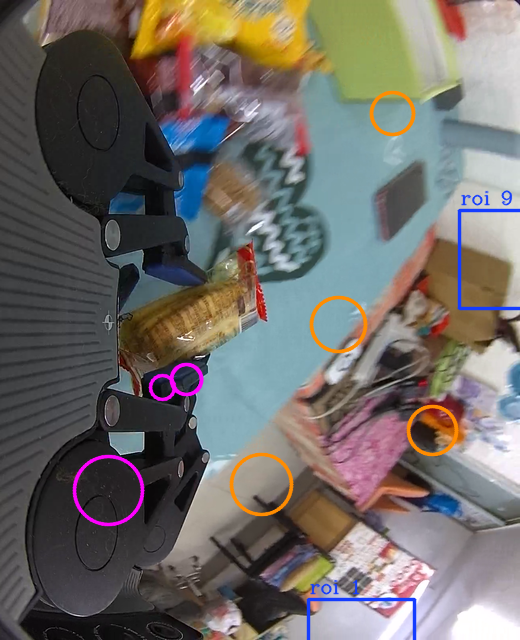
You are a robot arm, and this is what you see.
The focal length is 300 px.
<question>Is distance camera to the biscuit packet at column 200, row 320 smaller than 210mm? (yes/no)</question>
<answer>Yes.</answer>
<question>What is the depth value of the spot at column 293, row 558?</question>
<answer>1631mm.</answer>
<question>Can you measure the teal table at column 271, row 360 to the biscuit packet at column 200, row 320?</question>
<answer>192mm.</answer>
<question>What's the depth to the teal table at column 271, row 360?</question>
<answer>319mm.</answer>
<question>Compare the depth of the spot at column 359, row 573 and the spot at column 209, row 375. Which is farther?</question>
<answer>The spot at column 359, row 573.</answer>
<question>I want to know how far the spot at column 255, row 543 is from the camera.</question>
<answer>2087mm.</answer>
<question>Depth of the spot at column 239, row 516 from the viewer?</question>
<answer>2004mm.</answer>
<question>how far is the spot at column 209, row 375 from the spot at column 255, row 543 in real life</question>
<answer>2586mm.</answer>
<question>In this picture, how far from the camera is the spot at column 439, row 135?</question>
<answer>406mm.</answer>
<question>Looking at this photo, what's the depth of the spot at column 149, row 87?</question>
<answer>114mm.</answer>
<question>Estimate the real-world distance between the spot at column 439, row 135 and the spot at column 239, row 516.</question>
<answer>2507mm.</answer>
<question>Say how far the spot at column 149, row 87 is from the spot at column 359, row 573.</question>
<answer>2728mm.</answer>
